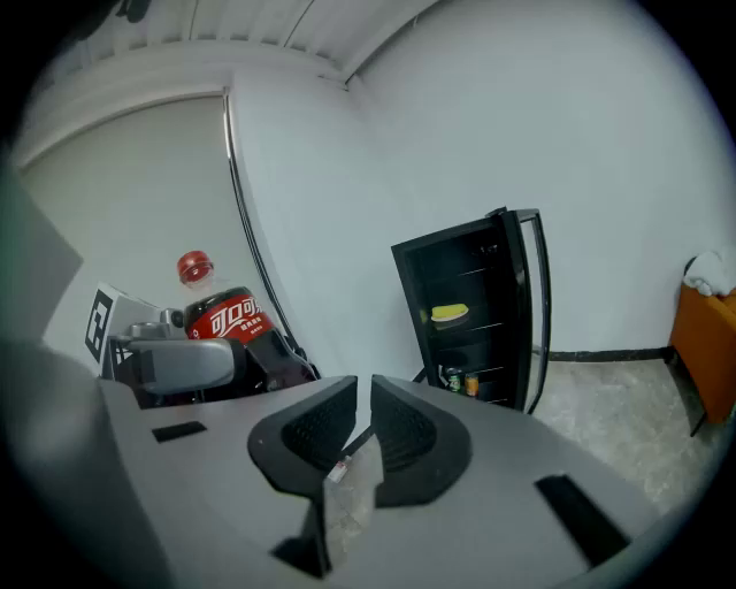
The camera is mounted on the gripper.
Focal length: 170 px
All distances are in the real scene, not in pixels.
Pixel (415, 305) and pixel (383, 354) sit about 56.7 centimetres from each other.
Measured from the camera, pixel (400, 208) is 128.2 centimetres away.
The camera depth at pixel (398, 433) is 7.7 centimetres.
